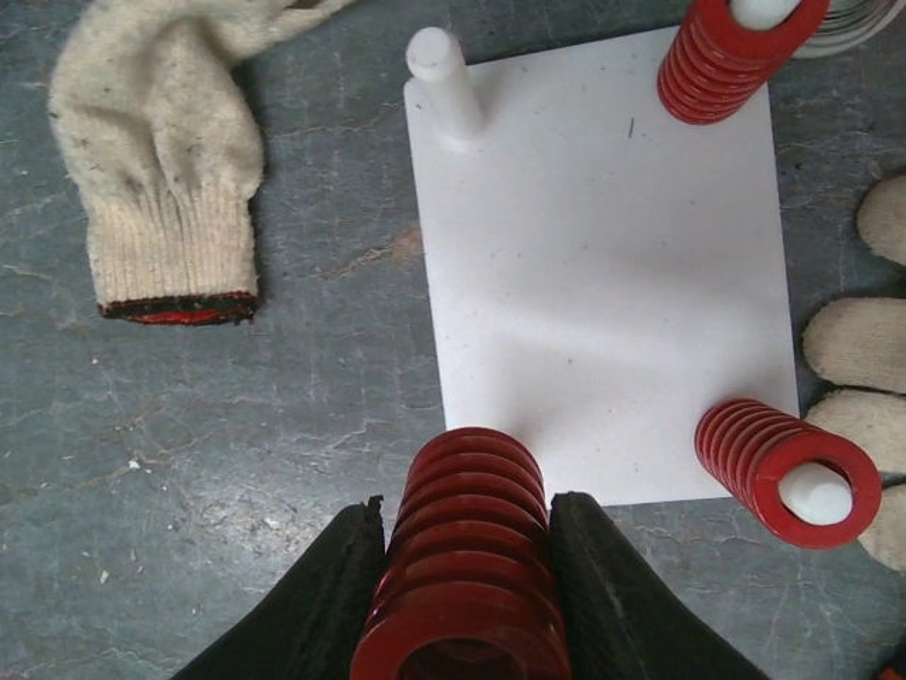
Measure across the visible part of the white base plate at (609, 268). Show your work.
Actual size ≈ 15.8 cm
Edges: (581, 45), (626, 503)
Size in the image = √((626 − 581)² + (503 − 45)²) = 460 px
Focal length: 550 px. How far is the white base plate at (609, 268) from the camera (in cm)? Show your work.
Depth = focal length × actual size ÷ size in the image = 550 × 15.8 ÷ 460 = 18.9 cm
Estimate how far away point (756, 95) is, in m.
0.176
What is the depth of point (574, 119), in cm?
18.6
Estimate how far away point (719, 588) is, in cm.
20.4
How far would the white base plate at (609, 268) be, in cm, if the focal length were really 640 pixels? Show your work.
Depth = focal length × actual size ÷ size in the image = 640 × 15.8 ÷ 460 = 22.0 cm
